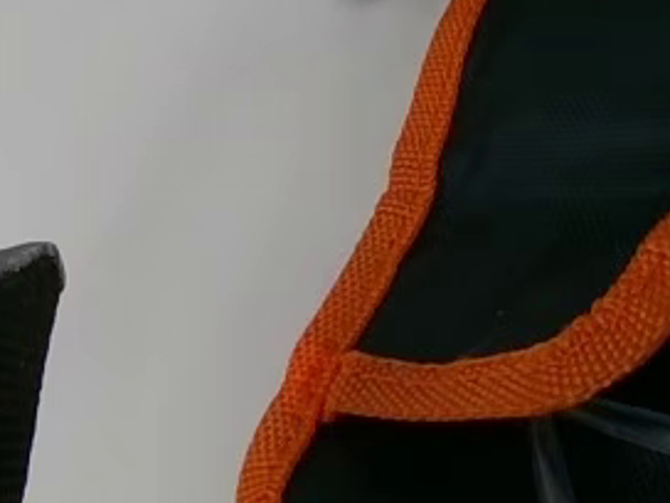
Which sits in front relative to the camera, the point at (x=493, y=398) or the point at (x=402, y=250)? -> The point at (x=493, y=398).
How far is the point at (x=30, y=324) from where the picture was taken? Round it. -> 4 in.
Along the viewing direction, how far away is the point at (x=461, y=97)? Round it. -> 7 in.
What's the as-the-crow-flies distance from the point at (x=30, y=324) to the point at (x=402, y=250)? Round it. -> 3 in.
